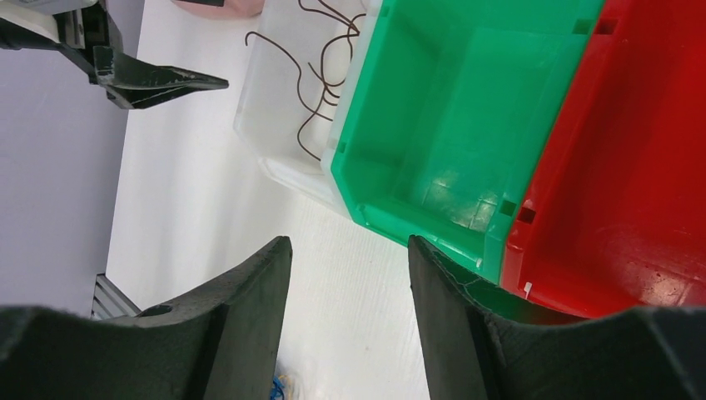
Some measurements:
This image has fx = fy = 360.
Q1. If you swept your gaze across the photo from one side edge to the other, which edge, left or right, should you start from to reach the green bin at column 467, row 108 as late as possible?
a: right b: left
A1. b

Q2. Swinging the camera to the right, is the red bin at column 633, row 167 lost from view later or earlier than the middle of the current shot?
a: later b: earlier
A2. a

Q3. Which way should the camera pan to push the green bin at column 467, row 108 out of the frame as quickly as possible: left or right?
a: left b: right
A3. a

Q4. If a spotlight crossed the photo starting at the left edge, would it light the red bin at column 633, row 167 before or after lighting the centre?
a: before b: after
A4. b

